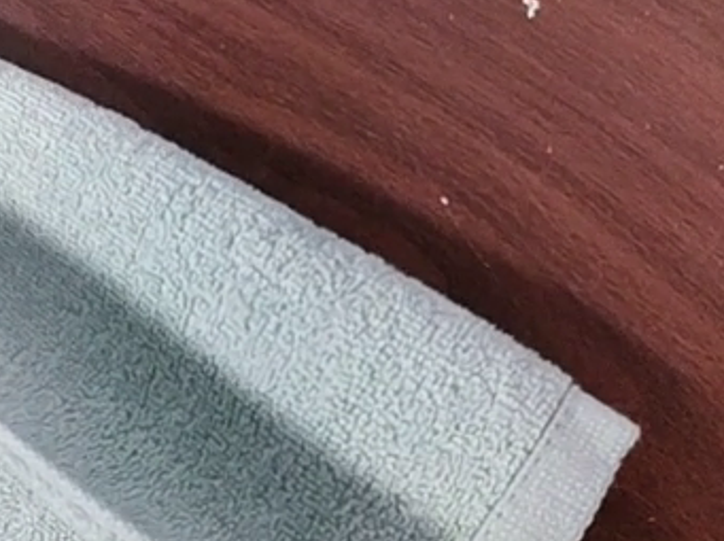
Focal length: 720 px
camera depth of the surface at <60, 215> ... 16.3 cm
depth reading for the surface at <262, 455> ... 13.9 cm
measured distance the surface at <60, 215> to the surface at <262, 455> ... 7.7 cm
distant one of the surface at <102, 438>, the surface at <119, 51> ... the surface at <119, 51>
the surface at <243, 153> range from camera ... 16.5 cm
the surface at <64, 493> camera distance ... 14.9 cm
